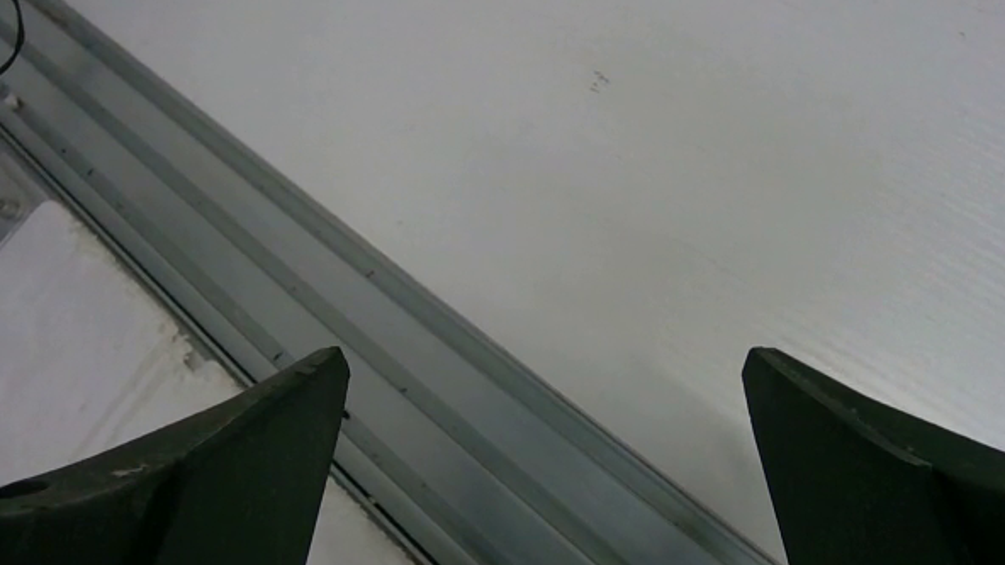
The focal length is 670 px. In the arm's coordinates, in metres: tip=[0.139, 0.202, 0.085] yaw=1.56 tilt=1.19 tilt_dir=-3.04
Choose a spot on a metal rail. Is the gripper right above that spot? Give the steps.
Metal rail: at (549, 526)
Going straight down, the gripper lands at: (626, 411)
Gap right in the picture ≈ -0.030 m
Gap up in the picture ≈ -0.039 m
Picture right, in the arm's axes = (cos(yaw), sin(yaw)) = (cos(1.56), sin(1.56)) = (0.011, 1.000)
Picture up, in the arm's axes = (-sin(yaw), cos(yaw)) = (-1.000, 0.011)
Move = gap right × picture right + gap up × picture up = -0.030 × (0.011, 1.000) + (-0.039) × (-1.000, 0.011) = (0.039, -0.030) m
New position = tip + move = (0.139, 0.202) + (0.039, -0.030) = (0.178, 0.172) m
Distance to move = √(0.039² + (-0.030)²) = 0.049 m
Lined up (within 0.02 m)? 0.049 ≥ 0.02, so no
